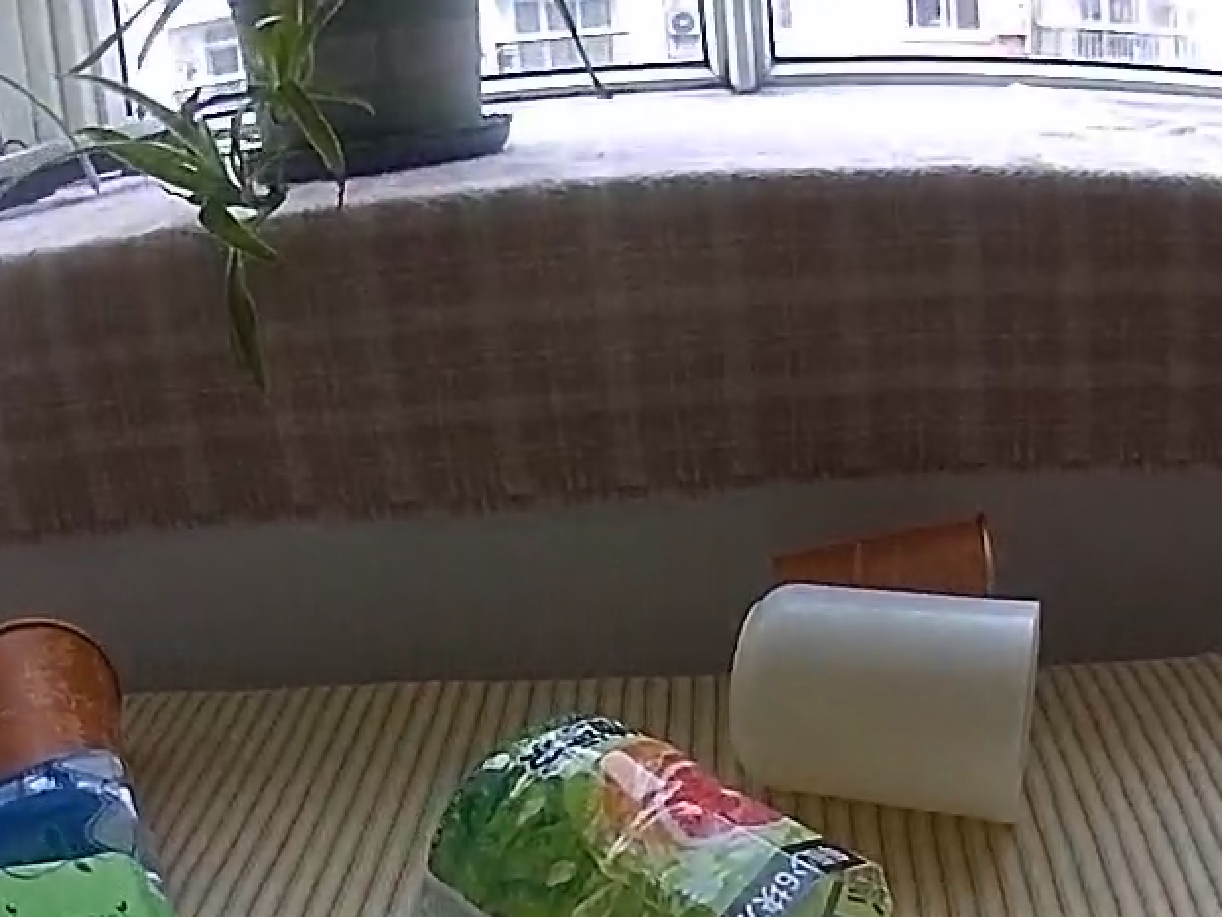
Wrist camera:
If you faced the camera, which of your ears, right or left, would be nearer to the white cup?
Left

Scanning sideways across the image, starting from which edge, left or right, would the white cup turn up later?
Left

